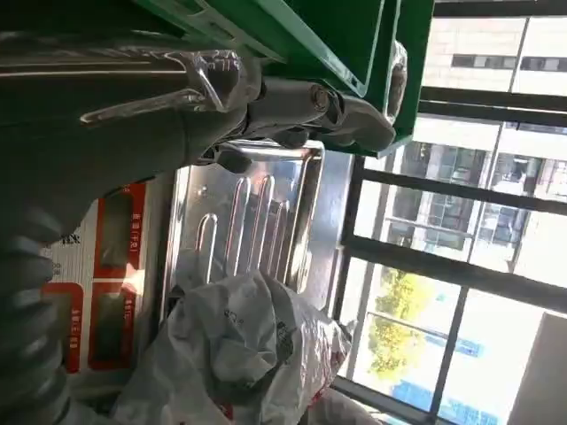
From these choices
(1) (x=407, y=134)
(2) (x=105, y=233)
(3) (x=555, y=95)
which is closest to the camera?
(2) (x=105, y=233)

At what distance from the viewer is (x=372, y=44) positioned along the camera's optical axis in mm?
492

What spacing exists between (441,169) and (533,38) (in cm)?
100.3

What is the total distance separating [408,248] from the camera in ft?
9.142

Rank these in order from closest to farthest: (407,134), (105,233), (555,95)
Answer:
(105,233), (407,134), (555,95)

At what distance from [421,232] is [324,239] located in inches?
85.36

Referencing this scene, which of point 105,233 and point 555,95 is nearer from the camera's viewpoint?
point 105,233

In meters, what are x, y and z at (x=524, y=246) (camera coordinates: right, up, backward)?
(1.516, -0.214, -2.396)

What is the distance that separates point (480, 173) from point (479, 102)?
483 mm

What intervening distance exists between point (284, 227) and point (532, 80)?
9.010 ft

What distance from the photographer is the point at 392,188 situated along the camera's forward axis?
2883mm

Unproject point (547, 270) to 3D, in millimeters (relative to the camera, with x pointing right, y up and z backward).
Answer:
(1607, -353, -2313)

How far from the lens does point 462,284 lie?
99.95 inches

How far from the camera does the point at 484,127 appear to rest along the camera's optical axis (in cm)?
259.3

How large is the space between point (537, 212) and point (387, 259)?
3.306 ft

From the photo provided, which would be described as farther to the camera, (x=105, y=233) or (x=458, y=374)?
(x=458, y=374)

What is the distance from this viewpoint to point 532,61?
8.178 feet

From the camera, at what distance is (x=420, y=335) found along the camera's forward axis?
9.099 ft

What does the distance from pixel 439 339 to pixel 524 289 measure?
2.261 feet

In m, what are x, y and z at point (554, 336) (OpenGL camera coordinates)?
(1.462, -0.668, -2.051)

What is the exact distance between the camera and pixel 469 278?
8.227 feet

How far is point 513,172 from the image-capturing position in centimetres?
247.9
